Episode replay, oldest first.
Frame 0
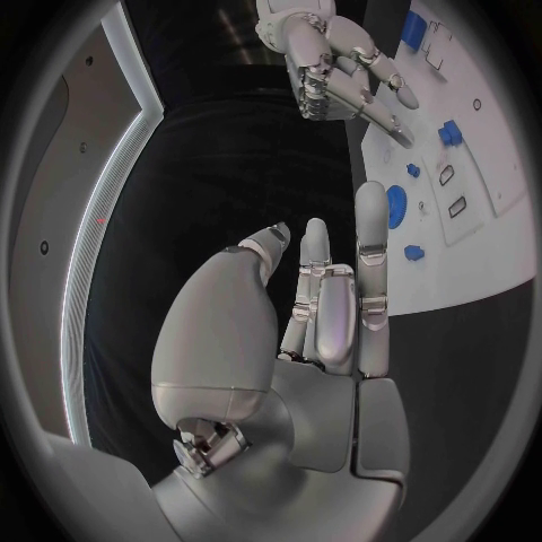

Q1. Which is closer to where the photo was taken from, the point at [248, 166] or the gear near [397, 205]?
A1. the gear near [397, 205]

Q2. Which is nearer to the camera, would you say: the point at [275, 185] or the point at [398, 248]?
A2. the point at [398, 248]

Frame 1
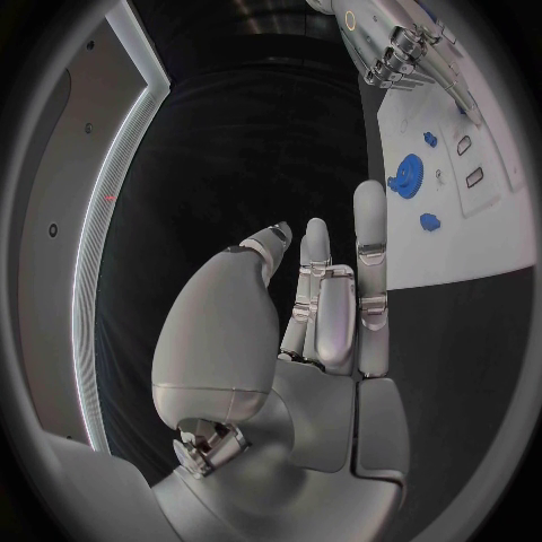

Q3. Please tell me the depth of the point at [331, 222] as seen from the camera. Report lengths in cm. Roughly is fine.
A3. around 65 centimeters

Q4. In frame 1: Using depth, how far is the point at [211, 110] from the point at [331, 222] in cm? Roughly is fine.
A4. around 93 centimeters

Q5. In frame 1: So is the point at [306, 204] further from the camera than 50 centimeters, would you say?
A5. yes

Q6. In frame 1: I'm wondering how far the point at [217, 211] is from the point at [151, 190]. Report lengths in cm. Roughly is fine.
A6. around 50 centimeters

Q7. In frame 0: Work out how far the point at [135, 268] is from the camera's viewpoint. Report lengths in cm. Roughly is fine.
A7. around 64 centimeters

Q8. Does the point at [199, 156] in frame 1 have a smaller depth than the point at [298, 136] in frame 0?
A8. yes

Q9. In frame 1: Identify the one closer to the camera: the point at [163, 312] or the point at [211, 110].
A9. the point at [163, 312]

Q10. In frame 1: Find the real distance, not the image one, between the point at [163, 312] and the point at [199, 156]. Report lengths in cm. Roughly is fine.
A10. around 68 centimeters

